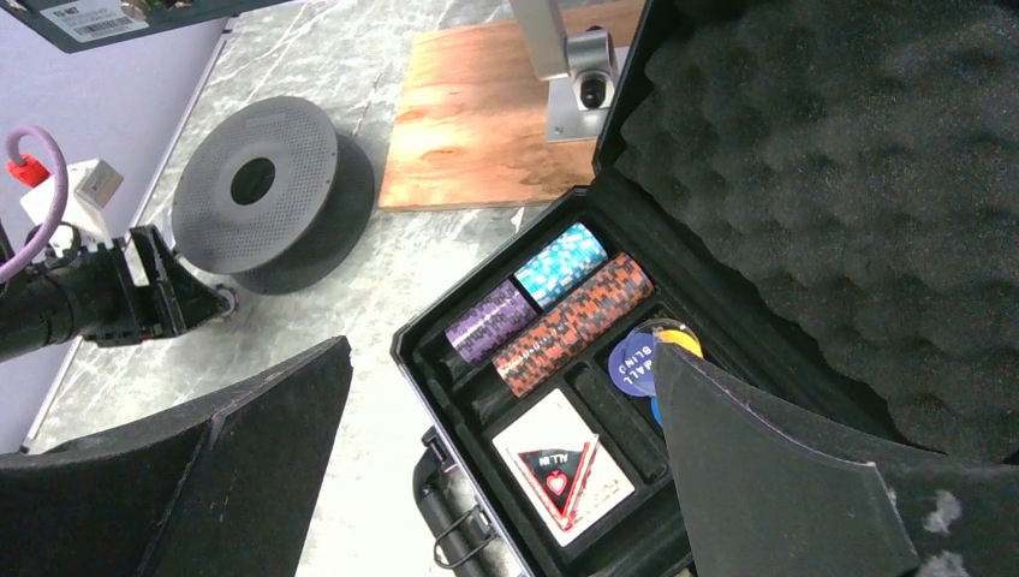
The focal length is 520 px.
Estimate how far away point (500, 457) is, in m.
0.394
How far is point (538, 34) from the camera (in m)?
0.409
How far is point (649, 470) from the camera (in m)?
0.371
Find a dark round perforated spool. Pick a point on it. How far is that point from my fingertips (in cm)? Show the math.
Where the fingertips would meet: at (498, 351), depth ≈ 14.9 cm
Dark round perforated spool: at (274, 198), depth ≈ 50.1 cm
Ahead = object depth − fingertip depth = 50.1 − 14.9 = 35.2 cm
Right of the fingertips ≈ -23.0 cm
Down from the fingertips ≈ -10.3 cm
Straight-line distance = √(ahead² + right² + down²) = √(35.2² + (-23.0)² + (-10.3)²) = 43.3 cm
